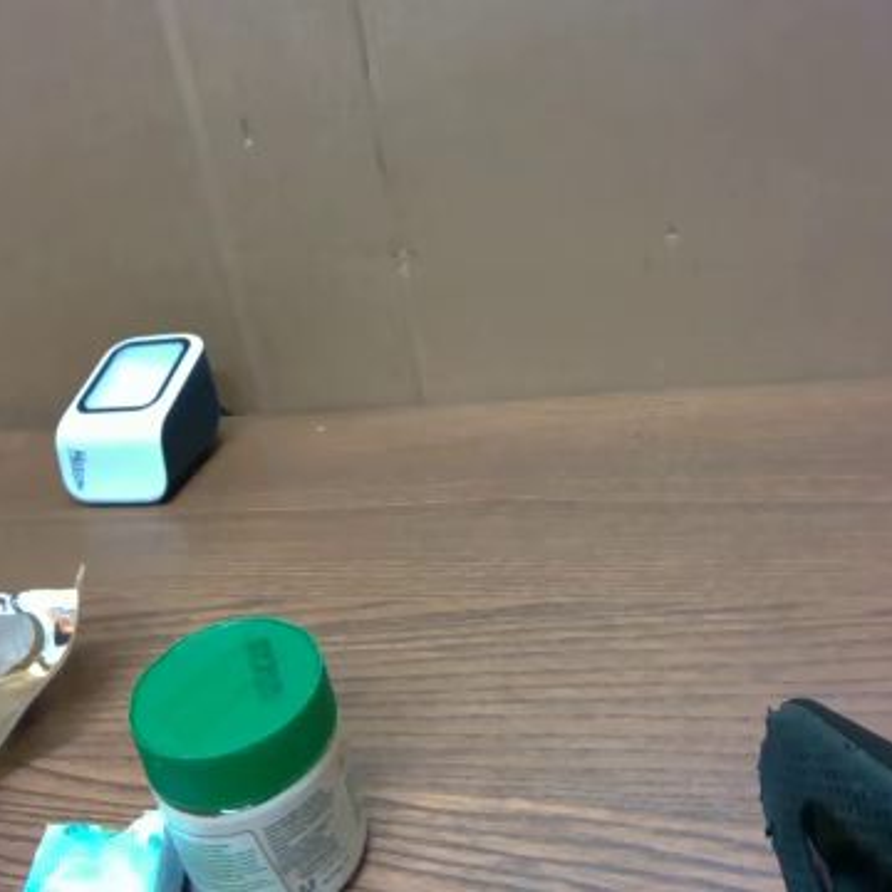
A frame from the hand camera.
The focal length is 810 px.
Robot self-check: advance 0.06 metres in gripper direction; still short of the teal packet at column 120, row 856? yes
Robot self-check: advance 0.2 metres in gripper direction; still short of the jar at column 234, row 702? no
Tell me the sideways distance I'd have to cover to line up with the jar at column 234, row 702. left: 0.047 metres
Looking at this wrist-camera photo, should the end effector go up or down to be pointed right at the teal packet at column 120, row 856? down
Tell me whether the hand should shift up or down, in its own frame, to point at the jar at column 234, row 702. down
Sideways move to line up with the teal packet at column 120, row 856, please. left: 0.091 metres
